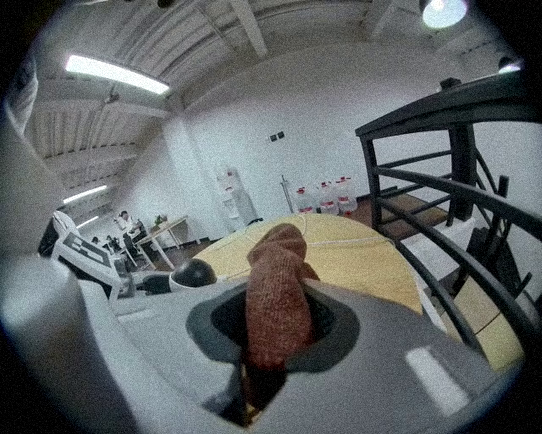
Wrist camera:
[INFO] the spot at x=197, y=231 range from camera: 2.51 meters
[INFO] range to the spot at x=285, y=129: 1.60 meters
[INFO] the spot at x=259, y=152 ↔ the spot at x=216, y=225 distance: 1.40 meters
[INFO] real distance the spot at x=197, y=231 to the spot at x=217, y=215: 0.92 meters
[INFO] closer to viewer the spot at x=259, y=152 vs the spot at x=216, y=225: the spot at x=259, y=152
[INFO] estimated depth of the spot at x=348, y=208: 1.70 meters
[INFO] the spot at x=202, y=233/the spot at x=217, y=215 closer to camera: the spot at x=217, y=215
